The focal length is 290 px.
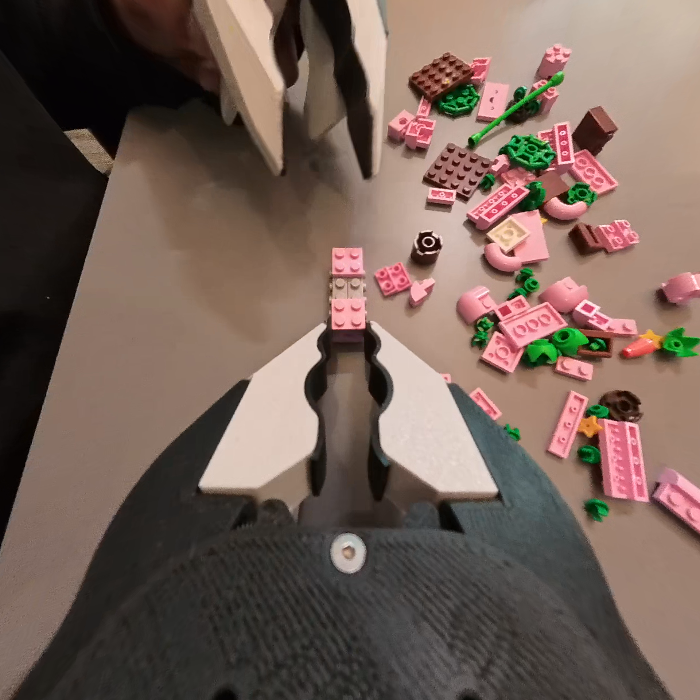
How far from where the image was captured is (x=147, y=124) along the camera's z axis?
21.8 cm

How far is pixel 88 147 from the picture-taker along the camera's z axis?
0.892 feet

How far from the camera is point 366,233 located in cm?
17.9

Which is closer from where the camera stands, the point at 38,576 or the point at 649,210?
the point at 38,576

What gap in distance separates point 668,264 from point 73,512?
334mm

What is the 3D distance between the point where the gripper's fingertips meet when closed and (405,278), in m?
0.042

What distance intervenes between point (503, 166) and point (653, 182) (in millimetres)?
89

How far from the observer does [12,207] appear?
0.570 feet

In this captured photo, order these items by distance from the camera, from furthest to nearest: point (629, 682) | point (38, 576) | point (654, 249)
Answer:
1. point (654, 249)
2. point (38, 576)
3. point (629, 682)

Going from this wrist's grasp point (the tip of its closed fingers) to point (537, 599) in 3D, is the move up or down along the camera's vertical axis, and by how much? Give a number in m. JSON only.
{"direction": "down", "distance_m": 0.052}

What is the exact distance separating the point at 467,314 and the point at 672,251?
122 millimetres

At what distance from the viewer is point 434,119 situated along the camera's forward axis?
20.2 centimetres

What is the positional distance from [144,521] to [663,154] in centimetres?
30.6

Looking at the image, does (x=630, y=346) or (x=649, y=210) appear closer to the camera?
(x=630, y=346)

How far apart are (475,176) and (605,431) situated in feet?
0.509

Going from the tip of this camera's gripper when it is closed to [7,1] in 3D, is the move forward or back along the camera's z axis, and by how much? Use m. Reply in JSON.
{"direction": "forward", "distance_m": 0.035}

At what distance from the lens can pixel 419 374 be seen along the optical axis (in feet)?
0.320

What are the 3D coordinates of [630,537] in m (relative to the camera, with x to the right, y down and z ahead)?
(0.121, 0.080, 0.126)

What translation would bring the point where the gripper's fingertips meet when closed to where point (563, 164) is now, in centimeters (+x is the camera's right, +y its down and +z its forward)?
(12.5, -9.4, 2.0)

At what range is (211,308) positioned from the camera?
0.171m

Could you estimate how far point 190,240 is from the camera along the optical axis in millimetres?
185

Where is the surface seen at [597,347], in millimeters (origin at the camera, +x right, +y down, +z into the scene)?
(121, -1, 144)

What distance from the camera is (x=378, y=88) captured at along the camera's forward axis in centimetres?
12.8

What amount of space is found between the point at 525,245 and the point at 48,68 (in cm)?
34.8

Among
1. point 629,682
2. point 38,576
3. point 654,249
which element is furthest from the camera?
point 654,249

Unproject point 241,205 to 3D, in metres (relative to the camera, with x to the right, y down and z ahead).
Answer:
(-0.070, -0.094, 0.191)

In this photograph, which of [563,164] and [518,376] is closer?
[518,376]
